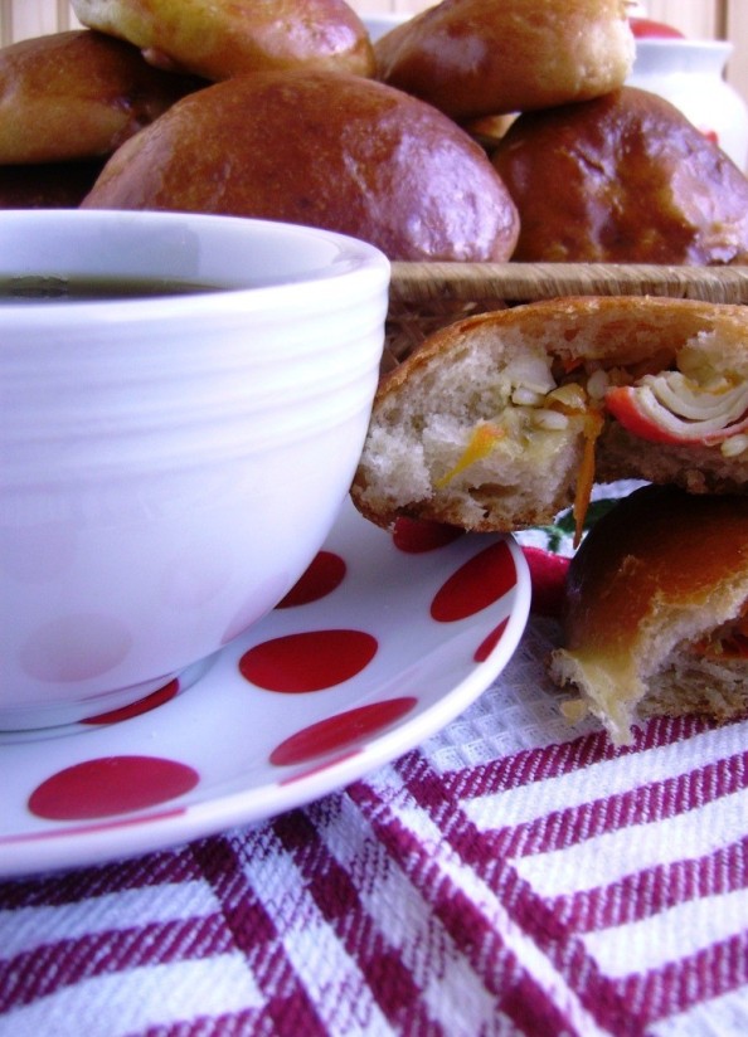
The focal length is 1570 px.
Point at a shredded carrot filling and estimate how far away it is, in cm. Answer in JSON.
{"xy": [586, 471], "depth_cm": 29.0}
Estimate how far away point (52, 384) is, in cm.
20.9
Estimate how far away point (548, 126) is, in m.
0.43
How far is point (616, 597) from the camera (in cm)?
27.4
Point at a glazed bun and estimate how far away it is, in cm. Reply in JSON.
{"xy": [321, 166], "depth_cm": 36.8}
